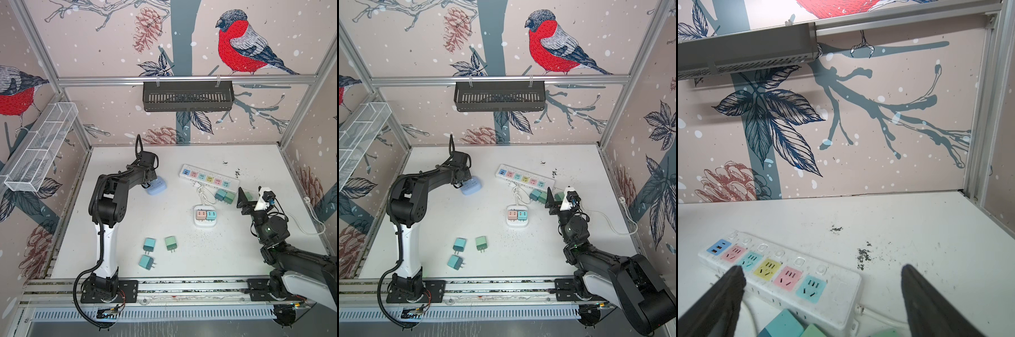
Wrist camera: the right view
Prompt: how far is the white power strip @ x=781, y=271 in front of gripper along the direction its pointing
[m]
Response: 0.138 metres.

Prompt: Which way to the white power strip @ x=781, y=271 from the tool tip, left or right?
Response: Left.

